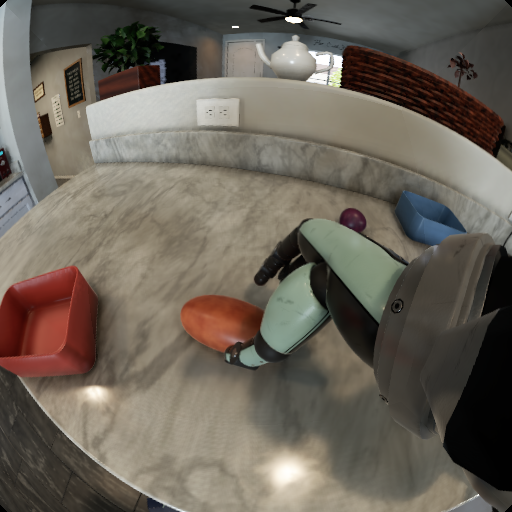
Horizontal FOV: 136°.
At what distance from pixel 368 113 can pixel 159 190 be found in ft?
1.68

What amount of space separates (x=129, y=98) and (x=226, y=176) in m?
0.43

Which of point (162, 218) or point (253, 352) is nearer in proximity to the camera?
point (253, 352)

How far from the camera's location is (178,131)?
1.645 feet

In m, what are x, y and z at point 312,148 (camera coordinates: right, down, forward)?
(0.132, -0.250, 0.447)

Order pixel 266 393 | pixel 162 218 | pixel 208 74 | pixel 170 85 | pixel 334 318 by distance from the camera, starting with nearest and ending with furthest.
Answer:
pixel 334 318
pixel 266 393
pixel 162 218
pixel 170 85
pixel 208 74

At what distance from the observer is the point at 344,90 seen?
0.35 metres

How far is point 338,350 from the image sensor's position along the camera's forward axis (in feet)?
0.69

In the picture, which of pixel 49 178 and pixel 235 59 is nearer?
pixel 49 178

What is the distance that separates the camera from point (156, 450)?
125 mm

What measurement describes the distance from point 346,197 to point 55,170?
5.28 metres

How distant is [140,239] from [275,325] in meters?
0.31

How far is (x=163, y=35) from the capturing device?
2.01 m

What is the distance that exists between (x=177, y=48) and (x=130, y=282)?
453.3 cm

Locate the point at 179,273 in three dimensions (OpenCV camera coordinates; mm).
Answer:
(-104, 24, 280)

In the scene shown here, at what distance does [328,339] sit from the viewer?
221 millimetres

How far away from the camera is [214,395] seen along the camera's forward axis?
0.571 feet

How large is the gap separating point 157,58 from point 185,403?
13.723ft

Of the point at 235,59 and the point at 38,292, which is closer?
the point at 38,292

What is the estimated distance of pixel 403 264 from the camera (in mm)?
68

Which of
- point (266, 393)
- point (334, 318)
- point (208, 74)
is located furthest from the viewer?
point (208, 74)

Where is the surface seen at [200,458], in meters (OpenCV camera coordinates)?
(-0.049, 0.180, 0.127)

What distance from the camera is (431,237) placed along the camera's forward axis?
0.34 m
